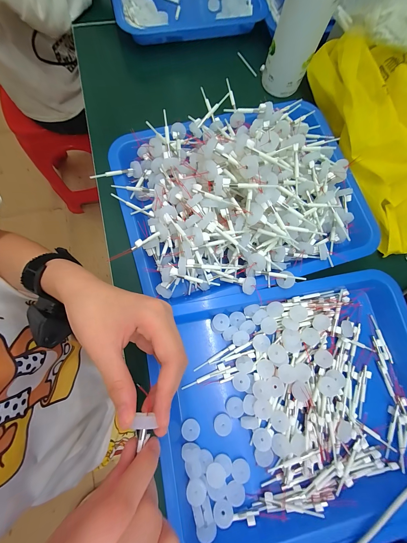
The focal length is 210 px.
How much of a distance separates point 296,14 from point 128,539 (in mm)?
535

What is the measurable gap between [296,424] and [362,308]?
0.573ft

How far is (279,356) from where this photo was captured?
255mm

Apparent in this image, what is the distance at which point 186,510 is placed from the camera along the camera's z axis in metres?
0.23

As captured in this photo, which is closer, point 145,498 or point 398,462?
point 145,498

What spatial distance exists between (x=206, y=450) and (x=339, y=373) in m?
0.18

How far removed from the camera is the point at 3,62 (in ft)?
1.60

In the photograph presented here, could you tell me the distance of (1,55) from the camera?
47.0cm

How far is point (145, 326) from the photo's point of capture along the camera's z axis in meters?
0.16

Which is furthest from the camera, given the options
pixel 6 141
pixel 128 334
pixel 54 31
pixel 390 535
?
pixel 6 141

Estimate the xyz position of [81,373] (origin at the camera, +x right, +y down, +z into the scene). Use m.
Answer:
(-0.204, 0.172, 0.359)

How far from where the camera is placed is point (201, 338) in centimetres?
27.6

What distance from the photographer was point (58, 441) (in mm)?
305

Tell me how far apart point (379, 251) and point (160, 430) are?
0.36 metres

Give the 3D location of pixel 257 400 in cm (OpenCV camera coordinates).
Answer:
(6.4, 15.3, 25.3)

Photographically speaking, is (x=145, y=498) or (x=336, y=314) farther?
(x=336, y=314)

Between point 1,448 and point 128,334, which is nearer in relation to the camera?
point 128,334

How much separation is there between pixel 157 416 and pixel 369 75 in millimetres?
473

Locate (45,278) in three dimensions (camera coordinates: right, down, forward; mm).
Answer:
(-160, 7, 216)

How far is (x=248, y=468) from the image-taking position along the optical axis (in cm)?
24.4

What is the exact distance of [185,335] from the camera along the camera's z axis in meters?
0.28

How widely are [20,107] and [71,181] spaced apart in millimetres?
561

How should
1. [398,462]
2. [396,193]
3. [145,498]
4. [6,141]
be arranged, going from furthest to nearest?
[6,141]
[396,193]
[398,462]
[145,498]
